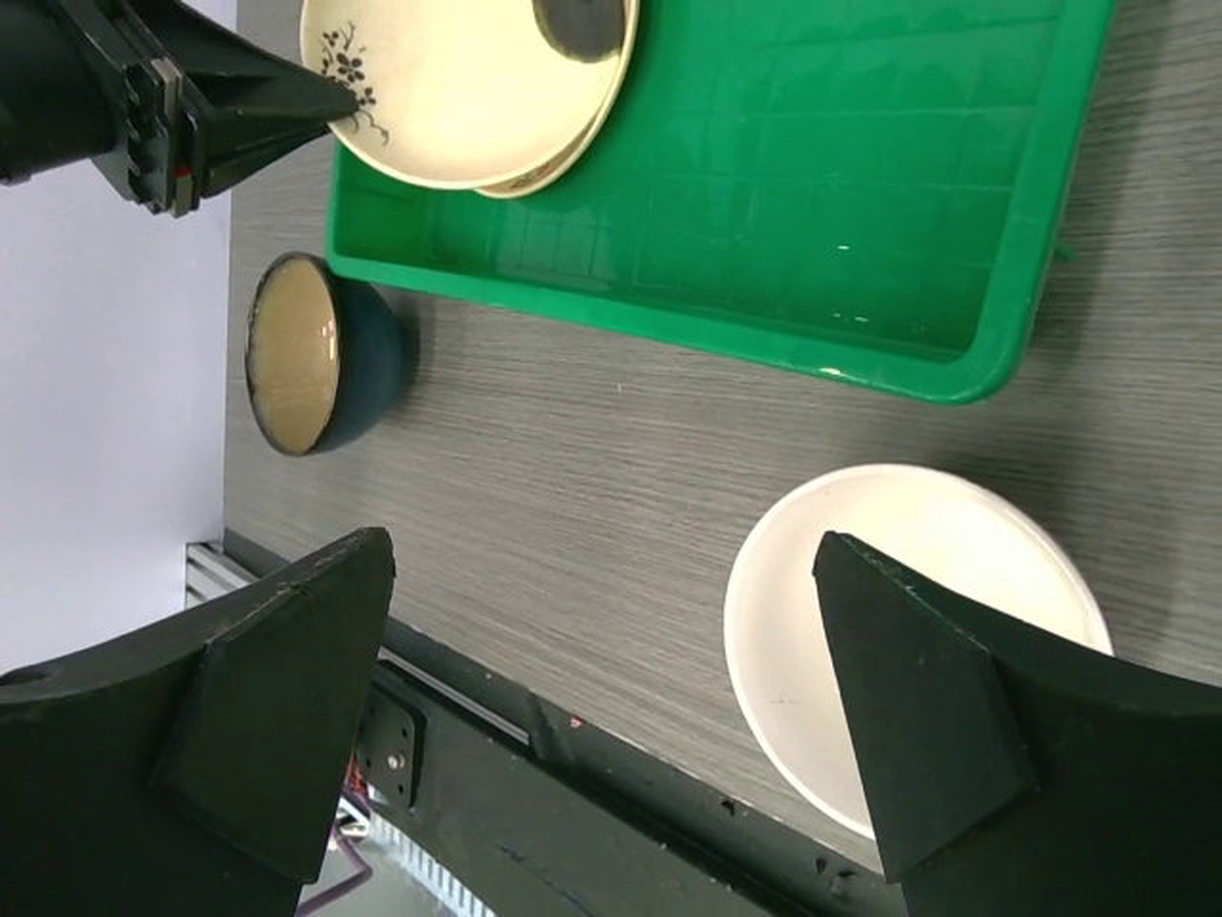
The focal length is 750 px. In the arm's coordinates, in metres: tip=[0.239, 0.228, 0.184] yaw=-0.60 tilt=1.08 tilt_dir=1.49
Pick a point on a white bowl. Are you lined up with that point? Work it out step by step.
White bowl: at (940, 524)
Spot straight below the gripper: (869, 513)
Gap right in the picture: about 0.015 m
Gap up in the picture: about -0.004 m
Picture right, in the arm's axes = (cos(yaw), sin(yaw)) = (cos(-0.60), sin(-0.60)) = (0.825, -0.565)
Picture up, in the arm's axes = (-sin(yaw), cos(yaw)) = (0.565, 0.825)
Move = gap right * picture right + gap up * picture up = 0.015 * (0.825, -0.565) + (-0.004) * (0.565, 0.825) = (0.010, -0.012) m
Target = tip + move = (0.239, 0.228) + (0.010, -0.012) = (0.249, 0.216) m
Length of the move = sqrt(0.010^2 + (-0.012)^2) = 0.016 m
Lined up (within 0.02 m)? 0.016 < 0.02, so yes
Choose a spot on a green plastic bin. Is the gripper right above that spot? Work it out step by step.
Green plastic bin: at (821, 186)
Spot straight below the gripper: (869, 513)
Gap right in the picture: about -0.035 m
Gap up in the picture: about 0.124 m
Picture right, in the arm's axes = (cos(yaw), sin(yaw)) = (cos(-0.60), sin(-0.60)) = (0.825, -0.565)
Picture up, in the arm's axes = (-sin(yaw), cos(yaw)) = (0.565, 0.825)
Move = gap right * picture right + gap up * picture up = -0.035 * (0.825, -0.565) + 0.124 * (0.565, 0.825) = (0.041, 0.122) m
Target = tip + move = (0.239, 0.228) + (0.041, 0.122) = (0.280, 0.350) m
Length of the move = sqrt(0.041^2 + 0.122^2) = 0.129 m
Lined up (within 0.02 m)? 0.129 >= 0.02, so no
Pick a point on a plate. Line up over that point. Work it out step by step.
Plate: at (468, 94)
Spot straight below the gripper: (869, 513)
Gap right in the picture: about -0.197 m
Gap up in the picture: about 0.192 m
Picture right, in the arm's axes = (cos(yaw), sin(yaw)) = (cos(-0.60), sin(-0.60)) = (0.825, -0.565)
Picture up, in the arm's axes = (-sin(yaw), cos(yaw)) = (0.565, 0.825)
Move = gap right * picture right + gap up * picture up = -0.197 * (0.825, -0.565) + 0.192 * (0.565, 0.825) = (-0.054, 0.270) m
Target = tip + move = (0.239, 0.228) + (-0.054, 0.270) = (0.185, 0.498) m
Length of the move = sqrt((-0.054)^2 + 0.270^2) = 0.275 m
Lined up before moving (within 0.02 m)? 0.275 >= 0.02, so no
